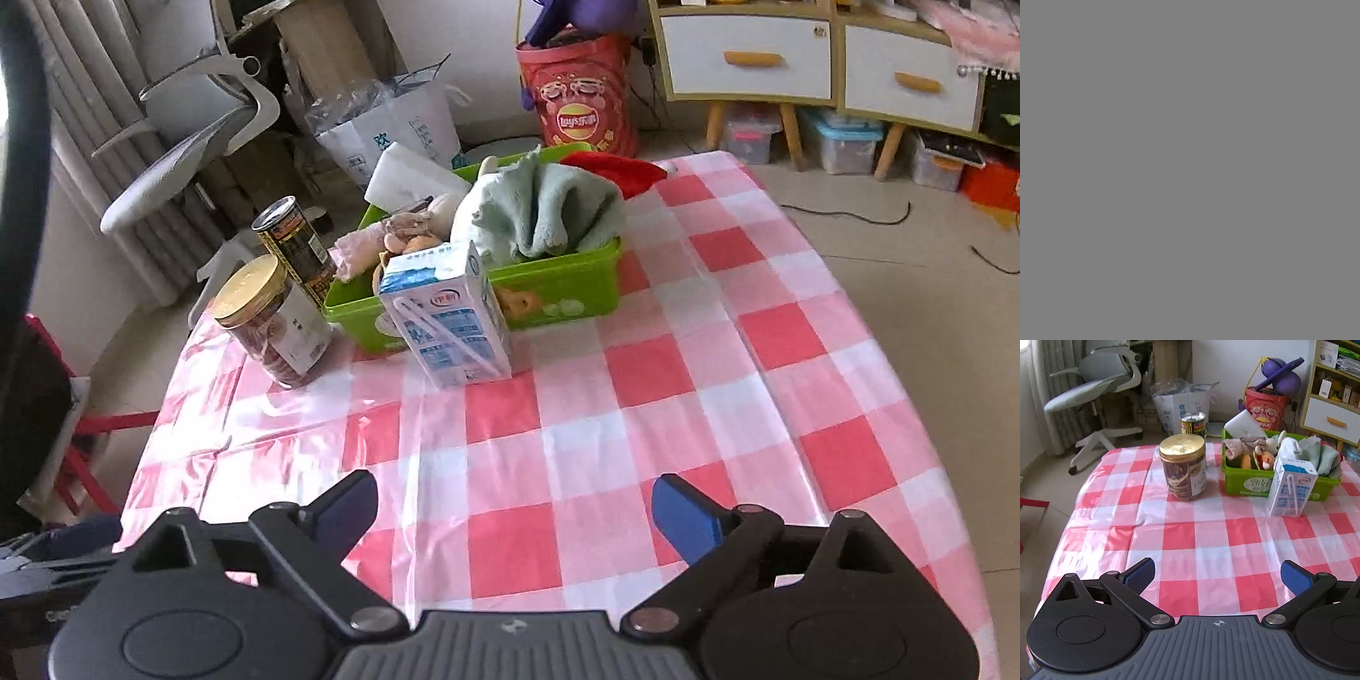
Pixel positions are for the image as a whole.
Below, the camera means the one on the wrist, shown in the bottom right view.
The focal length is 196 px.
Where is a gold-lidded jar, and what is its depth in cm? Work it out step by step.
Position in the image: (1184, 471)
Edges: (1163, 467), (1206, 465)
Apparent span = sqrt((1206 - 1163)^2 + (467 - 465)^2) = 43 px
Real span ≈ 7.7 cm
Depth = focal length * real span / apparent span = 196 * 7.7 / 43 = 35.1 cm
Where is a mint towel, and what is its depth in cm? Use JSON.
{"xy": [1324, 458], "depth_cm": 33.3}
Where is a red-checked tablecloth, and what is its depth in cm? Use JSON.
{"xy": [1220, 539], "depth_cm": 32.2}
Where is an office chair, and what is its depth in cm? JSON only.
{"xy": [1096, 384], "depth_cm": 66.3}
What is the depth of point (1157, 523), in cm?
34.1
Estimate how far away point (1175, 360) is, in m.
1.052
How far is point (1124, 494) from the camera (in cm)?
39.0
